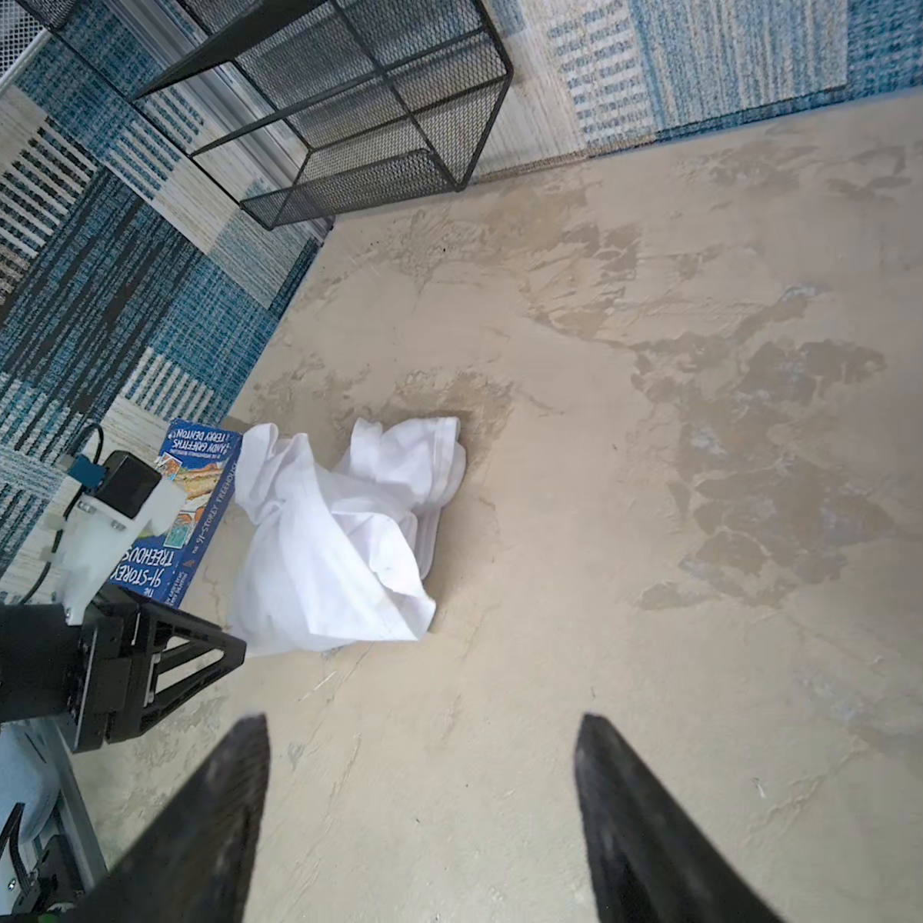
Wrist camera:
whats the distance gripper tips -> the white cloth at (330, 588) 26.3 cm
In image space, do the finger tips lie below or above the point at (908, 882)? above
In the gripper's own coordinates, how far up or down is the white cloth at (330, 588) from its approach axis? down: 14.4 cm
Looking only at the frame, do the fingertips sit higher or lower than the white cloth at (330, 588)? lower
